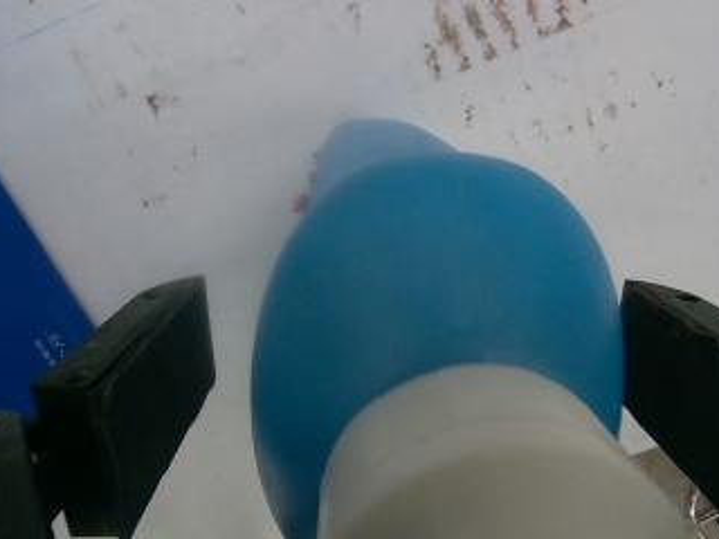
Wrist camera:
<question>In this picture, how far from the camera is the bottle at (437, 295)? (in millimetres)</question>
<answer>Roughly 61 millimetres from the viewpoint.</answer>
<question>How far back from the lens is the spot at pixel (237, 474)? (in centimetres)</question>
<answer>I'd say 26.2 centimetres.</answer>
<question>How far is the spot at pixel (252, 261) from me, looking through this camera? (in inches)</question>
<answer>It's roughly 9.0 inches from the lens.</answer>
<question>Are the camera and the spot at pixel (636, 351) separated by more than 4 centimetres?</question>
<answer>yes</answer>
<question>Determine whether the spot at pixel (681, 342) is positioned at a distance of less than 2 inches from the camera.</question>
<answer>no</answer>
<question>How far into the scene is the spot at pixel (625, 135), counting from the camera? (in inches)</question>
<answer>Around 8.8 inches.</answer>
